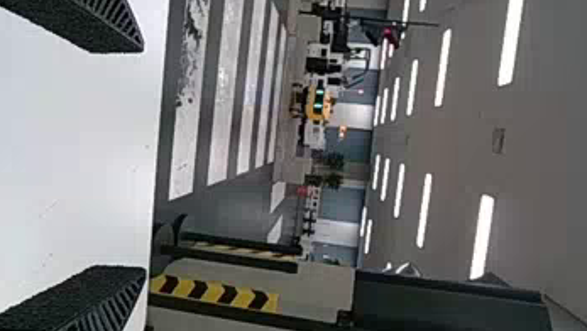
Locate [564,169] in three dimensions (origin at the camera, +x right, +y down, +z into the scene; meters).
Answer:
(1.966, 0.030, 2.720)

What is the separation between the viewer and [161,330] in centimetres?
226.6

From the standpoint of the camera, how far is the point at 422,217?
247.79 inches

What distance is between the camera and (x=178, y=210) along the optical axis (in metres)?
2.573

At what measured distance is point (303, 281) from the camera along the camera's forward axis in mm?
2565

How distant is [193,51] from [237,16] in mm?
1086

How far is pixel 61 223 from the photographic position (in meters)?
0.374

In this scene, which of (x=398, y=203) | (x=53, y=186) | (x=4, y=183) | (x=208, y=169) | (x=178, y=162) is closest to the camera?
(x=4, y=183)

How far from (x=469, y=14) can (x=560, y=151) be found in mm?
3193

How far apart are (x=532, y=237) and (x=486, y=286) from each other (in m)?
1.946

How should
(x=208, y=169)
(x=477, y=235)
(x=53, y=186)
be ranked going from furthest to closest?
(x=477, y=235), (x=208, y=169), (x=53, y=186)

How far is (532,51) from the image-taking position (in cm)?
335.5

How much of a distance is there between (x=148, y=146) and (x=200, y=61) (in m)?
2.237

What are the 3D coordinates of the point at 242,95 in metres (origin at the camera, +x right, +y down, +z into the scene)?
(-0.543, -0.746, 3.868)

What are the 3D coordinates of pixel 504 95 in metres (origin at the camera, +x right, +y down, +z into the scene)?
(2.152, -0.719, 3.785)

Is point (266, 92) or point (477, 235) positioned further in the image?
point (266, 92)

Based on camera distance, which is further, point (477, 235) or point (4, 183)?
point (477, 235)

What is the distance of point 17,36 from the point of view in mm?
298

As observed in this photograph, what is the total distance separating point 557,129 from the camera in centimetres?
284.8

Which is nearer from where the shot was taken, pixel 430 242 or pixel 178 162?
pixel 178 162

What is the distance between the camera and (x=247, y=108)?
4.158 metres

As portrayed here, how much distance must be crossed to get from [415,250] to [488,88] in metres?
3.269

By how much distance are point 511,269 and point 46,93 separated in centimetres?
376.8
